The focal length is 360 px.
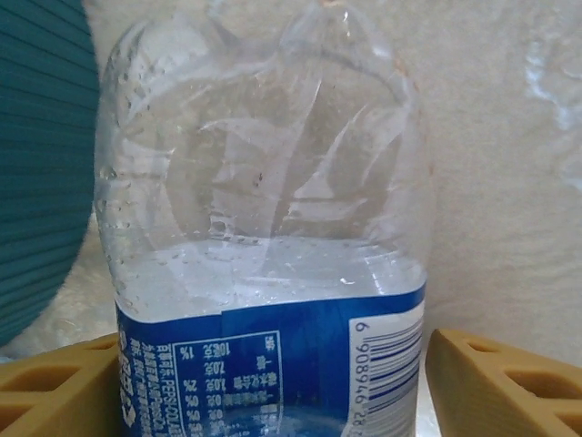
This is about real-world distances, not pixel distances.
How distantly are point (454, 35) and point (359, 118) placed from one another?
0.113ft

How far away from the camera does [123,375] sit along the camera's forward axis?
67 mm

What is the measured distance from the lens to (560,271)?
88 mm

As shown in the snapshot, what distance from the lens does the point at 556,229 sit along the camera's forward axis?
0.087 meters

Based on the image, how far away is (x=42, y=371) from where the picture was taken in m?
0.071

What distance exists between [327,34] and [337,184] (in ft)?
0.142

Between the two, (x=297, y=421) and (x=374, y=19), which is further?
(x=374, y=19)

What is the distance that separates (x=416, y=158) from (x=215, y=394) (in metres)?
0.065

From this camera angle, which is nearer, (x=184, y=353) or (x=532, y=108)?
(x=184, y=353)

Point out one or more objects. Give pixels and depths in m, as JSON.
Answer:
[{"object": "blue label", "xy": [309, 350], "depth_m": 0.064}]

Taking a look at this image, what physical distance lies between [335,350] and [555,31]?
0.289 ft

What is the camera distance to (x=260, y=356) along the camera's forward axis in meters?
0.063

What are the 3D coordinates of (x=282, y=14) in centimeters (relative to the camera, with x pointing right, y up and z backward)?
(-0.2, 5.6, -9.8)

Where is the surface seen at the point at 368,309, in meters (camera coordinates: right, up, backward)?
(0.015, -0.017, -0.066)

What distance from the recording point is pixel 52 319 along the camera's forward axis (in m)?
0.126

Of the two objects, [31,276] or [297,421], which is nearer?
[297,421]

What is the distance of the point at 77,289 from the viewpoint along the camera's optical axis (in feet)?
0.405

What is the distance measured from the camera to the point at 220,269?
0.066 meters
